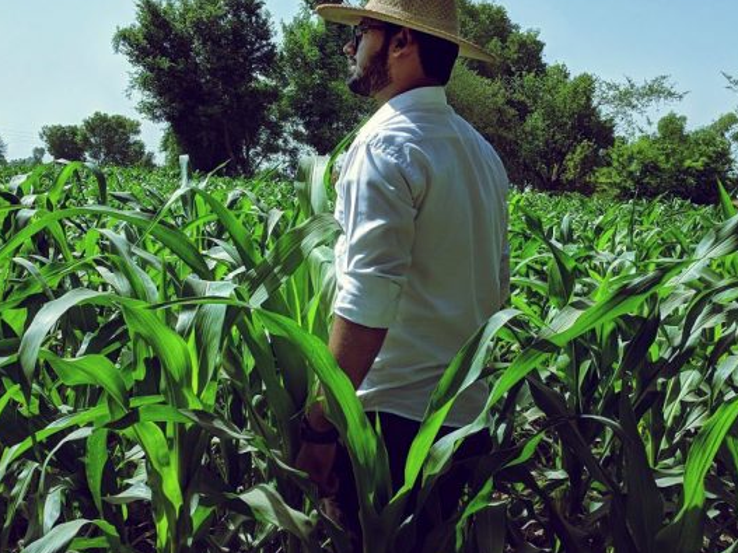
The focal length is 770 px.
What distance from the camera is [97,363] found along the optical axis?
1.26 meters

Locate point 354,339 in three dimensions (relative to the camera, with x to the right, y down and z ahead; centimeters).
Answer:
(-2, 11, 137)

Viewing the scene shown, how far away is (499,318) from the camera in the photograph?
1.23 m

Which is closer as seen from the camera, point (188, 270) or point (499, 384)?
point (499, 384)

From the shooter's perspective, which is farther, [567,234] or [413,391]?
[567,234]

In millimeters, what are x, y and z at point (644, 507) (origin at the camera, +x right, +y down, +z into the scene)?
(465, 387, 1293)

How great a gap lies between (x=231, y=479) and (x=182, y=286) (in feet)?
1.37

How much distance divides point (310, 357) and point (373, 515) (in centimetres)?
30

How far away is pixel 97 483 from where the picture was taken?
4.66ft

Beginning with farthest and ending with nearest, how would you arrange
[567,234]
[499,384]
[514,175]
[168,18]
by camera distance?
[514,175]
[168,18]
[567,234]
[499,384]

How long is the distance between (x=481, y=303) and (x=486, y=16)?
187 ft

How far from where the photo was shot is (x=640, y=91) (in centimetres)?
5246

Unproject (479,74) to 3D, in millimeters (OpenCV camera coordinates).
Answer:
(6980, -12702, 47543)

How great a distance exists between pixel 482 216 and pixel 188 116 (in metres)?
41.4

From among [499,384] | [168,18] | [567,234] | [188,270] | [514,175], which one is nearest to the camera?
[499,384]

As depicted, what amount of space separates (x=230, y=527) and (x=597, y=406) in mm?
820

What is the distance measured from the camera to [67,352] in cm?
193

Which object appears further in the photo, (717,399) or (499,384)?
(717,399)

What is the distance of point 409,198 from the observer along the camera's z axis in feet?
4.72

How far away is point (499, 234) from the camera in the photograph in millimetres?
1678

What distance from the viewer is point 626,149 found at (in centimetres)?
4095

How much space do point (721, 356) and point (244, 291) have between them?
1.37 metres

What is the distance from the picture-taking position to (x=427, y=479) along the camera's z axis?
4.08ft
